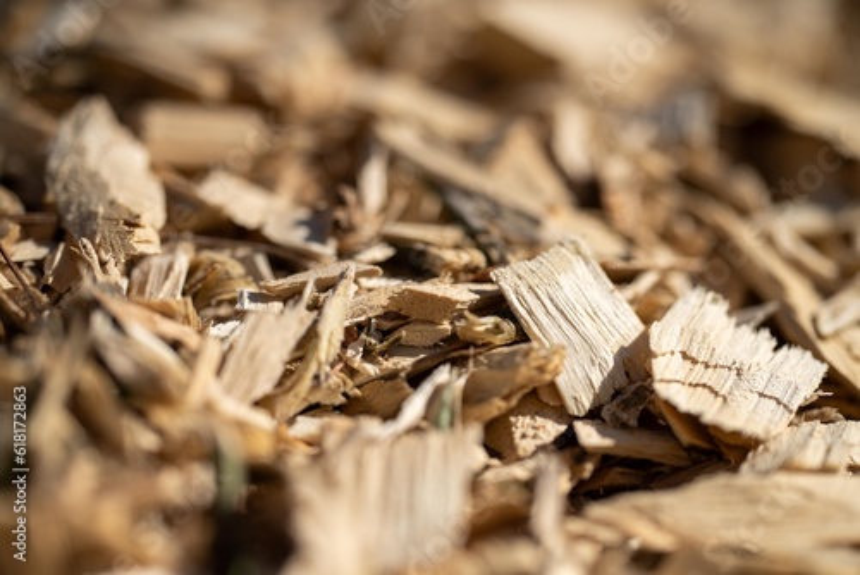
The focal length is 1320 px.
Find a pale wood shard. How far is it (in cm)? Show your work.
Position in the image: (728, 369)
Endpoints: (651, 327), (798, 407)
Span in pixels = √((798 - 651)² + (407 - 327)²) = 167 px
Physical span ≈ 2.7 cm
Distance = focal length × physical span / span in pixels = 1320 × 2.7 / 167 = 21.3 cm
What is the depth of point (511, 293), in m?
0.220
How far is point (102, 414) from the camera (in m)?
0.180
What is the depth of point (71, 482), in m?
0.169
